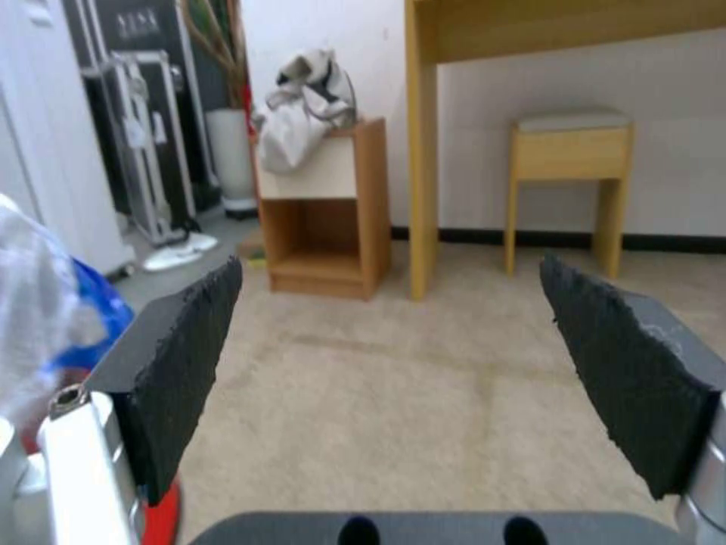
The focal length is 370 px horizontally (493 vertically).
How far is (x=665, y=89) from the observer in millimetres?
1239

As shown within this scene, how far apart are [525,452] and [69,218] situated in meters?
1.690

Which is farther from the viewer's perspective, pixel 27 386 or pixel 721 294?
pixel 721 294

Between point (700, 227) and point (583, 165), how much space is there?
53.7 cm

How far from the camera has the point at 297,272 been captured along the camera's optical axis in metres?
1.335

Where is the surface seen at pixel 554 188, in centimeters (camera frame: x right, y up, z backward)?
(73.4, 23.5, -140.1)

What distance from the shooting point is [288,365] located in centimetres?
101.3

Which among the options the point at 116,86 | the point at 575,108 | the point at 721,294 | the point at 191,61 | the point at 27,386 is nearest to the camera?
the point at 27,386

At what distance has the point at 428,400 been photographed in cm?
85.3

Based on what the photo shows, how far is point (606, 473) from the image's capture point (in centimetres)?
65.5

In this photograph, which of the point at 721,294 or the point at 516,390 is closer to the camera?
the point at 516,390

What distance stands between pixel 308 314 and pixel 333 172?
1.176 ft

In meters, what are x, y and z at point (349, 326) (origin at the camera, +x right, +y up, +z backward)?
(-0.039, -0.129, -1.146)

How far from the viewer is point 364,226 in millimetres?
1199

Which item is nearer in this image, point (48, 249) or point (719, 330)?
point (48, 249)

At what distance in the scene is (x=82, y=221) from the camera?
148.2cm

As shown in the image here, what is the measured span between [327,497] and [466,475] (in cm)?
26.0

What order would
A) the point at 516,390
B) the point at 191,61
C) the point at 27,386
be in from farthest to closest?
the point at 191,61, the point at 516,390, the point at 27,386

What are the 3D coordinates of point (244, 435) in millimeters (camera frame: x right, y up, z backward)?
(-262, -275, -819)

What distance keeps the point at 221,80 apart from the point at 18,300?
2417mm

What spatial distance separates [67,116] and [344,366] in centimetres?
135.3

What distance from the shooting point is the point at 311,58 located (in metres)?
1.157

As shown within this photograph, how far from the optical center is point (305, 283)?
1.338m
